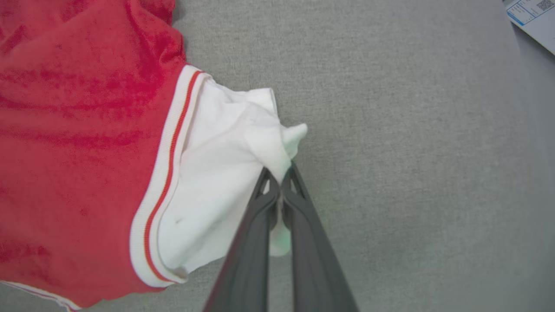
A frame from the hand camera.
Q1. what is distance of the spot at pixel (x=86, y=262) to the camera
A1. 12.9 cm

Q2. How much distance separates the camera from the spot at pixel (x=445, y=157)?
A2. 15.7 cm

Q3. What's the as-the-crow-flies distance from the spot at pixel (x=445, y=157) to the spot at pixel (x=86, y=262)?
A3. 26.0 cm

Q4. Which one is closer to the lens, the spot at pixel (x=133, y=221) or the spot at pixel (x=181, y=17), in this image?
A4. the spot at pixel (x=133, y=221)

